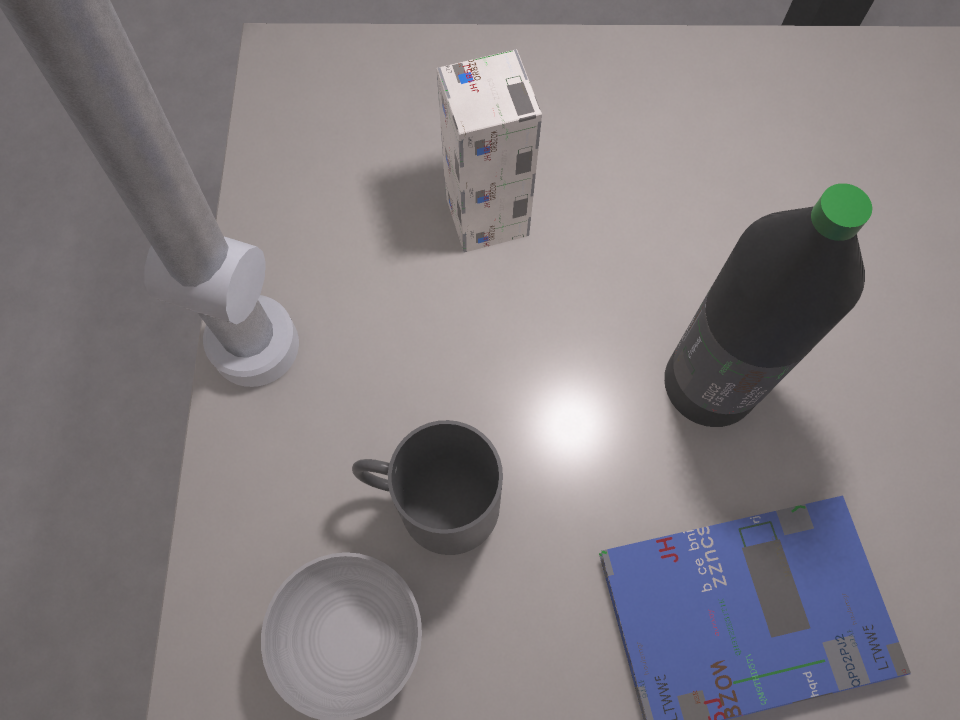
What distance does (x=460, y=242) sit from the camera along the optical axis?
32.90 inches

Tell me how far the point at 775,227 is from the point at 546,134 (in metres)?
0.393

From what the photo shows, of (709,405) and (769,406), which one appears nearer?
(709,405)

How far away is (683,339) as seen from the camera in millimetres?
715

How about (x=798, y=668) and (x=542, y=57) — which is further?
(x=542, y=57)

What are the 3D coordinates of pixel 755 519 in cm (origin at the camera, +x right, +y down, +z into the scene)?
(23.7, 13.7, 72.0)

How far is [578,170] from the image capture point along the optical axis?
34.14 inches

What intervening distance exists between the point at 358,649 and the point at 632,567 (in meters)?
0.239

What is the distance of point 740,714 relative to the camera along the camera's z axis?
664 mm

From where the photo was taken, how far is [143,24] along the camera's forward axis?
211.2 cm

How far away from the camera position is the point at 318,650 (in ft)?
2.275

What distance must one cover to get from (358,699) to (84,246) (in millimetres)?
1548

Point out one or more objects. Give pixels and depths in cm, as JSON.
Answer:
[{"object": "box", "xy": [489, 147], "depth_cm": 68.0}, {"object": "mug", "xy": [442, 485], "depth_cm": 74.4}]

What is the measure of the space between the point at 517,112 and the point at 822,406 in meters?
0.391

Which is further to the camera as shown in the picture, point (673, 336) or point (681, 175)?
point (681, 175)

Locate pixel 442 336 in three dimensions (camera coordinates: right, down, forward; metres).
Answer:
(-0.036, -0.023, 0.800)

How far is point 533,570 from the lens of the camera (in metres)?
0.721

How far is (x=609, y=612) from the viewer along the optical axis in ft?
2.323
